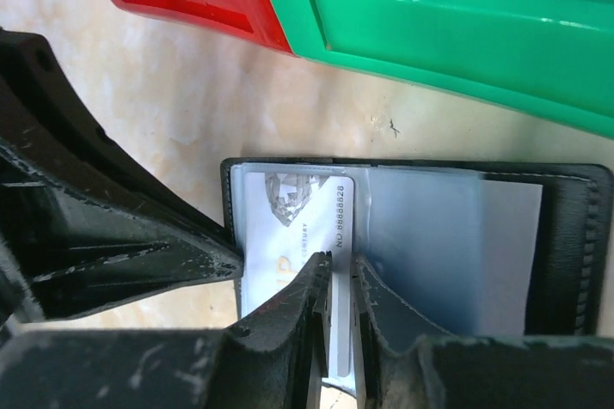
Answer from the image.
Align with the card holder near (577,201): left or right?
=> right
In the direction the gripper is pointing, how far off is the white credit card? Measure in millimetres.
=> 22
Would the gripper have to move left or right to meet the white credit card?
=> left
